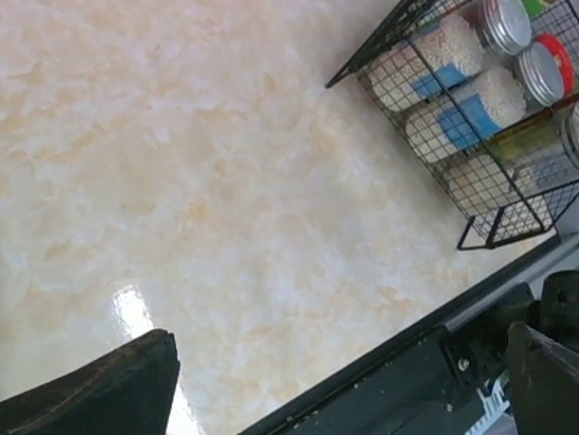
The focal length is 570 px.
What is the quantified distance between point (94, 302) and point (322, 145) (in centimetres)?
27.7

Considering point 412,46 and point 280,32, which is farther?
point 280,32

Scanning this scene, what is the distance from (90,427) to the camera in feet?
0.324

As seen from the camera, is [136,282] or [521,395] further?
[136,282]

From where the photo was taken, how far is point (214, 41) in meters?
0.535

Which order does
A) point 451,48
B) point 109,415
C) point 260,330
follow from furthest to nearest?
point 451,48 → point 260,330 → point 109,415

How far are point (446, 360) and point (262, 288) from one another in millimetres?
239

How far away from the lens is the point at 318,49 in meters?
0.614

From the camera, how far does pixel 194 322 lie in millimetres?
444

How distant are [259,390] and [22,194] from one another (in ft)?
0.755

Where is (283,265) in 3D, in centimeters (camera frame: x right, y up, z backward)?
(-0.5, -4.3, -50.9)

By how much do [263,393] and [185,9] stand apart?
34.3 cm

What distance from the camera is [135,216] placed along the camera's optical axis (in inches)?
17.40

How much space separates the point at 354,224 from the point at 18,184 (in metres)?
0.307

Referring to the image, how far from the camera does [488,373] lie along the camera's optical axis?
61.7 centimetres

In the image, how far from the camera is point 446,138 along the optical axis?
57.1cm

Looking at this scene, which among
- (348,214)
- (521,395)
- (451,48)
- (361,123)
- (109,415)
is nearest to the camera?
(109,415)

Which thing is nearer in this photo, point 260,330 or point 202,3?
point 260,330

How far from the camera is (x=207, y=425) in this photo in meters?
0.426

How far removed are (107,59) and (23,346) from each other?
22.9 centimetres

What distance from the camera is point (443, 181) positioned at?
2.026 ft

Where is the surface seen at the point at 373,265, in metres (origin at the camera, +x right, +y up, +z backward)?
(0.086, -0.049, -0.575)

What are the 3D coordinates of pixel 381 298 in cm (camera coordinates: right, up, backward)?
(9.5, -8.3, -56.9)
